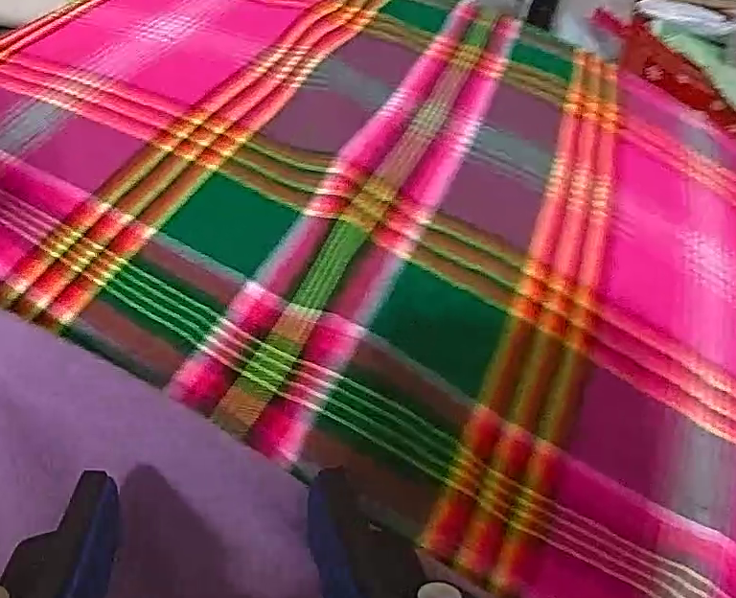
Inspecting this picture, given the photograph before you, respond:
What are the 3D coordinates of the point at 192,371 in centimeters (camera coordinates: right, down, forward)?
(-4.5, 1.9, 14.7)

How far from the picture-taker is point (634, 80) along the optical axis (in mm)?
306

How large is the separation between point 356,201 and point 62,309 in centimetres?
10.0

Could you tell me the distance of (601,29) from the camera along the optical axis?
1.001m

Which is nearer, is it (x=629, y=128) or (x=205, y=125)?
(x=205, y=125)

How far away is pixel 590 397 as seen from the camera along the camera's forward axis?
6.48 inches

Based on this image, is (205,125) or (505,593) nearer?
(505,593)

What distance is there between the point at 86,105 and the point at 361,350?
154 mm

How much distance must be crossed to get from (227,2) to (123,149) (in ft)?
0.462

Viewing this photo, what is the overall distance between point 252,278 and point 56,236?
6.6 centimetres

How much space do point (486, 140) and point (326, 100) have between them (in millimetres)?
68

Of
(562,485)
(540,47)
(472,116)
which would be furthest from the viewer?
(540,47)

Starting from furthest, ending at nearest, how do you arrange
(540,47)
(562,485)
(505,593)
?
(540,47)
(562,485)
(505,593)

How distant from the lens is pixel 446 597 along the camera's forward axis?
3.00 inches

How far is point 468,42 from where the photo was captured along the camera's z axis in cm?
29.2

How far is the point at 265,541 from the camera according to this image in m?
0.115

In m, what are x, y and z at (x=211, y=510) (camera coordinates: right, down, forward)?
(-0.032, 0.045, 0.116)

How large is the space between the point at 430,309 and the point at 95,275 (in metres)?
0.100

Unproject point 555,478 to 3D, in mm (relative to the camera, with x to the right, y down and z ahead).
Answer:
(52, 46, 146)

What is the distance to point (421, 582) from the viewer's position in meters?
0.080

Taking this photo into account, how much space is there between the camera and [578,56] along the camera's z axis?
12.17 inches

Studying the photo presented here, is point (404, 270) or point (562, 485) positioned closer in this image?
point (562, 485)

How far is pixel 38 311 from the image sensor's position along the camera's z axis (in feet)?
0.489
